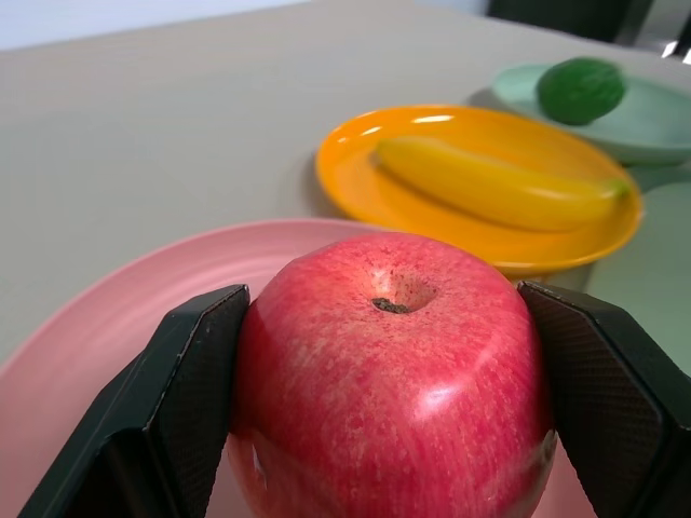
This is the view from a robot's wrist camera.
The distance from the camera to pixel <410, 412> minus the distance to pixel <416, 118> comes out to -26 cm.
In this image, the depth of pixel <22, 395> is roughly 14 cm.
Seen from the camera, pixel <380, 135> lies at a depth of 31 cm.
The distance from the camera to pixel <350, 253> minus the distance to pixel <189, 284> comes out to -9 cm.
